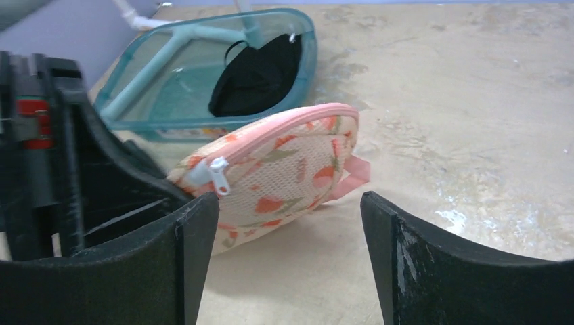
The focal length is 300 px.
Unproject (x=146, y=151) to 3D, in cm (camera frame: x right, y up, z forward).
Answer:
(-25.9, 2.9, 51.9)

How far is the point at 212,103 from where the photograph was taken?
0.456 m

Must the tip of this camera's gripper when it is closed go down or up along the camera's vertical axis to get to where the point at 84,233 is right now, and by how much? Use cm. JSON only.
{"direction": "down", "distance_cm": 2.0}

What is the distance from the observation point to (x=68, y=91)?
0.410ft

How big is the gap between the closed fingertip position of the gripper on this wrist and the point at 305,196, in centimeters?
8.3

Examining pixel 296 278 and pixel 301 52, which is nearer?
pixel 296 278

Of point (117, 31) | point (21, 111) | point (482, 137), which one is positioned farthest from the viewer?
point (117, 31)

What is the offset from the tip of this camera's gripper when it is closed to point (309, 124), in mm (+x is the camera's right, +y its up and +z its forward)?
(13, 43, 40)

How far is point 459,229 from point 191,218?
0.329 meters

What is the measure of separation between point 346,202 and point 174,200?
245 mm

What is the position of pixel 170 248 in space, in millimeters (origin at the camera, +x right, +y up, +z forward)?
(-38, -25, 91)

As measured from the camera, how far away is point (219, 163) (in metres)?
0.172

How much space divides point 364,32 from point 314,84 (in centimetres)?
15.1

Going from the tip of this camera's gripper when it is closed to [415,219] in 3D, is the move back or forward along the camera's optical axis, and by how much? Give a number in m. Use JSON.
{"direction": "back", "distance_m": 0.045}

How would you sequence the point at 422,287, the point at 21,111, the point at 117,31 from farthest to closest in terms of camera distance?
1. the point at 117,31
2. the point at 21,111
3. the point at 422,287

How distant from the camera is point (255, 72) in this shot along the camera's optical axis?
46.4 cm

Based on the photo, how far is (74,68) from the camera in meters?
0.139

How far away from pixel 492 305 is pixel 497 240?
33.2cm

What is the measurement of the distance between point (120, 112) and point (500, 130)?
642 millimetres

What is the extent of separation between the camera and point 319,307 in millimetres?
331

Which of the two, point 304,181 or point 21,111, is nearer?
point 21,111

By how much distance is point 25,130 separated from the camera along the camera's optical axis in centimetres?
11.5

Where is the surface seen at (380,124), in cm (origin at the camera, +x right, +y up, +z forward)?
(13.1, 6.3, 43.5)

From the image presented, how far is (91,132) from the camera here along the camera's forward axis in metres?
0.136

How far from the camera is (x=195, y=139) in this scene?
47.9cm

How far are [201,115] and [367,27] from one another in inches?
13.83

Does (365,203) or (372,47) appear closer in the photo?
(365,203)
